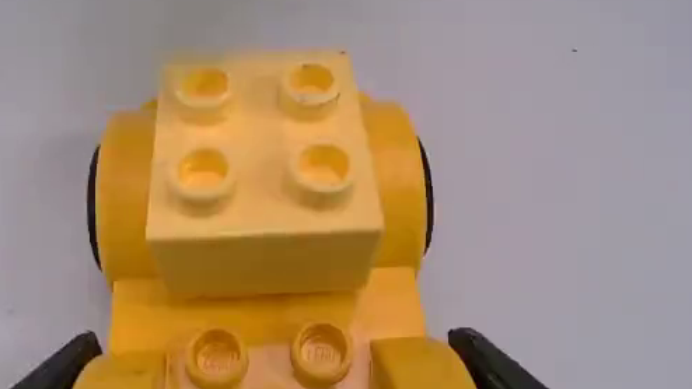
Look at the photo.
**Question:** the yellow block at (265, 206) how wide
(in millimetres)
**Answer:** About 32mm, judging by the image.

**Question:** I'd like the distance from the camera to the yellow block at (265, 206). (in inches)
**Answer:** Approximately 3.0in.

